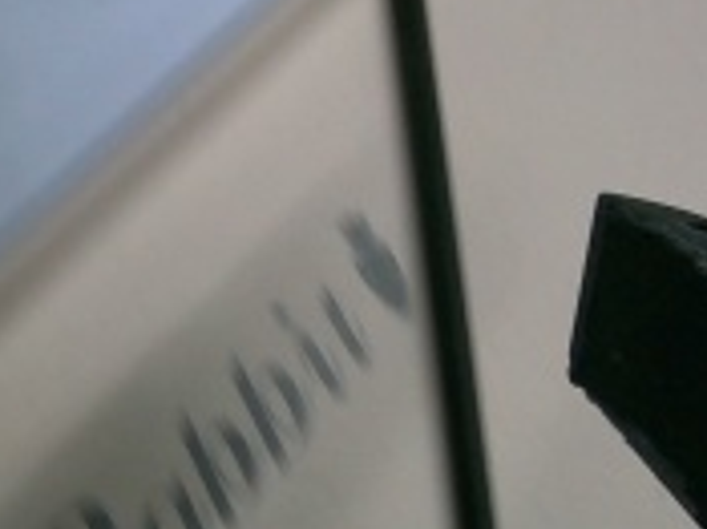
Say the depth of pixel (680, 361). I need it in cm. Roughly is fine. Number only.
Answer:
9
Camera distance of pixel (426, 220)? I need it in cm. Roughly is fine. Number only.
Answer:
18
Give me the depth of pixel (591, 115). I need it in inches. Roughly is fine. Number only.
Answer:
8
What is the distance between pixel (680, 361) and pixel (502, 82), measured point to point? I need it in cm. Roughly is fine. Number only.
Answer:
12
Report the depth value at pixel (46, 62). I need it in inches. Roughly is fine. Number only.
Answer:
7
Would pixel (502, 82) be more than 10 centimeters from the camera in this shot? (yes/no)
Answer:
yes
